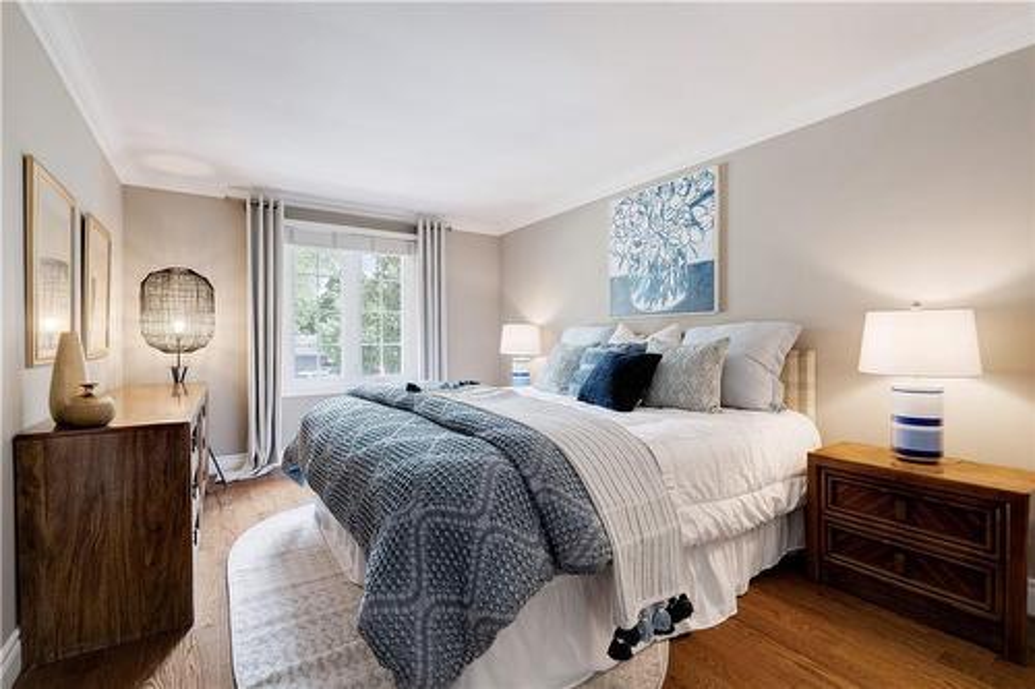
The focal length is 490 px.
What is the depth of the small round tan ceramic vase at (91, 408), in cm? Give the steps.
Edges: (62, 409), (115, 409)
Real span ≈ 19.5 cm
Span in pixels = 115 − 62 = 53 px
Depth = focal length × real span ÷ span in pixels = 490 × 19.5 ÷ 53 = 180.3 cm
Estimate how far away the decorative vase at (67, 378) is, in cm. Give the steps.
Edges: (74, 332), (59, 425)
Real span ≈ 34.6 cm
Span in pixels = √((74 − 59)² + (425 − 332)²) = 94 px
Depth = focal length × real span ÷ span in pixels = 490 × 34.6 ÷ 94 = 180.4 cm
